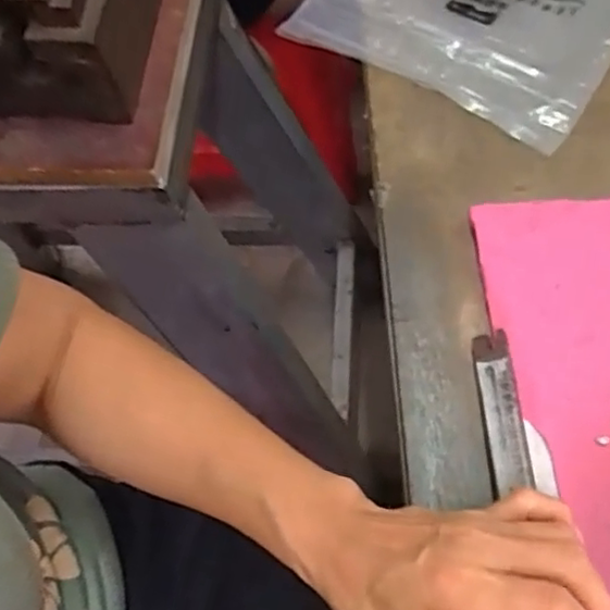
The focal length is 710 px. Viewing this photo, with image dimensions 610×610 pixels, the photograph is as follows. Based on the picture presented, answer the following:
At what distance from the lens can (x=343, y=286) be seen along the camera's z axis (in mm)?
1076

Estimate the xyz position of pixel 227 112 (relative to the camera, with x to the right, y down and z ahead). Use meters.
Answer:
(-0.083, -0.226, 0.881)

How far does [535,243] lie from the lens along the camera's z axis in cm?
42.4

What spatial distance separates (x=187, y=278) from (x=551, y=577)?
480 millimetres

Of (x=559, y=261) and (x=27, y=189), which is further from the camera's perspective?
(x=27, y=189)

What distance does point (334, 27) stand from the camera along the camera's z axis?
563 mm

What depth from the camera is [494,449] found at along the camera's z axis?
0.36 meters

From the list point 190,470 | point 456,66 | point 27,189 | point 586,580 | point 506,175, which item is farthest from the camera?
point 27,189

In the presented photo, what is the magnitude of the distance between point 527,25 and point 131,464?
43.0 centimetres

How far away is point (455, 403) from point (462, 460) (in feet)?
0.12

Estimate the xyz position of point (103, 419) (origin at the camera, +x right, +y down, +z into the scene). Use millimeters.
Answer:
(-99, 59, 383)

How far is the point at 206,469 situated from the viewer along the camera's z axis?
36.3cm

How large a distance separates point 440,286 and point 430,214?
6.1 cm

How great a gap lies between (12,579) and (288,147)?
68.4 cm

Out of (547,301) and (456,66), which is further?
(456,66)

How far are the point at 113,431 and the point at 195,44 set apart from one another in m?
0.41

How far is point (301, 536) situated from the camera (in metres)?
0.34

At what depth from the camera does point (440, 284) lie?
1.430 ft

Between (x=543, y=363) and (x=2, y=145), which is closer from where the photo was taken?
(x=543, y=363)

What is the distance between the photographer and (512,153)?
0.48m

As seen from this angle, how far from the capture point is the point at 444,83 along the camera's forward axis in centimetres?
51.7

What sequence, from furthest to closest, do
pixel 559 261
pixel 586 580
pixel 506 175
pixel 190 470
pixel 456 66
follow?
pixel 456 66, pixel 506 175, pixel 559 261, pixel 190 470, pixel 586 580

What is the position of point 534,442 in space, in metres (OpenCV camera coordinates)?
(0.125, 0.075, 0.366)
